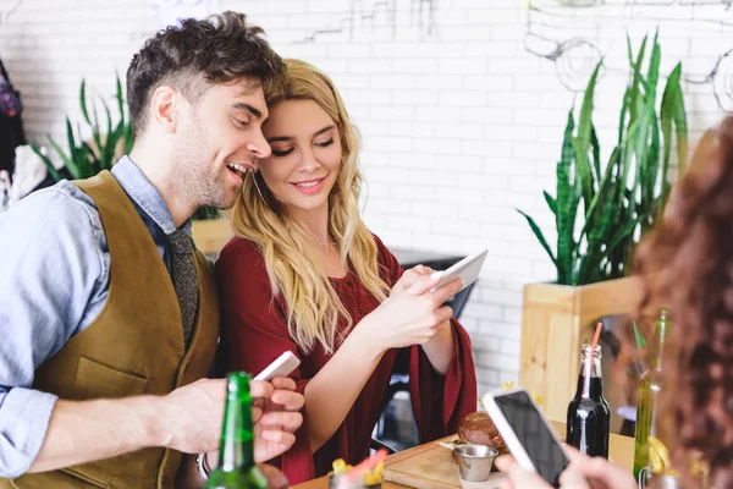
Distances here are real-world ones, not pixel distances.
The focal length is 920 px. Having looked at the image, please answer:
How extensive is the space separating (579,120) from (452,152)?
3.18 feet

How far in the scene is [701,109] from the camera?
4.29 m

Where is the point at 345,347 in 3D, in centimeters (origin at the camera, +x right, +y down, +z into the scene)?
(-5, 24, 217)

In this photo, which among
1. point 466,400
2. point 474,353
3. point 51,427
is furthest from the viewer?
point 474,353

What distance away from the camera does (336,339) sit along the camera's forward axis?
93.1 inches

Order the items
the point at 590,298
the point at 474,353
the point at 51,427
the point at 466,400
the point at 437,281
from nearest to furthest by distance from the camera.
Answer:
the point at 51,427, the point at 437,281, the point at 466,400, the point at 590,298, the point at 474,353

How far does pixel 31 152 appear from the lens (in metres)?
5.98

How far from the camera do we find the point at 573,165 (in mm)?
4508

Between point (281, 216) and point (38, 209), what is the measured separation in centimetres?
76

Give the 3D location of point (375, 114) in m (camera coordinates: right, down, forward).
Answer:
(0.05, -0.75, 5.34)

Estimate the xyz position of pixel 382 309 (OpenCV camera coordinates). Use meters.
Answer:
(0.04, 0.15, 2.12)

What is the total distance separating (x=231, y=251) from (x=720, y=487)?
1.53 meters

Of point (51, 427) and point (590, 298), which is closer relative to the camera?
point (51, 427)

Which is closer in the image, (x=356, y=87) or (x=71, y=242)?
(x=71, y=242)

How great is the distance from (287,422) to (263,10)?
438 cm

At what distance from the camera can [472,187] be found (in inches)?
197

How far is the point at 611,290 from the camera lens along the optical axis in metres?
3.91

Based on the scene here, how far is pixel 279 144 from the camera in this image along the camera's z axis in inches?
94.0

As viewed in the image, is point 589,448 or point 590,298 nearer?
point 589,448

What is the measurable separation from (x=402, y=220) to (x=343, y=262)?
9.02ft

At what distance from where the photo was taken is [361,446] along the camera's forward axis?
243 cm

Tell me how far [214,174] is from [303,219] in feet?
1.43

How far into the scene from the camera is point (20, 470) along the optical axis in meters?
1.68
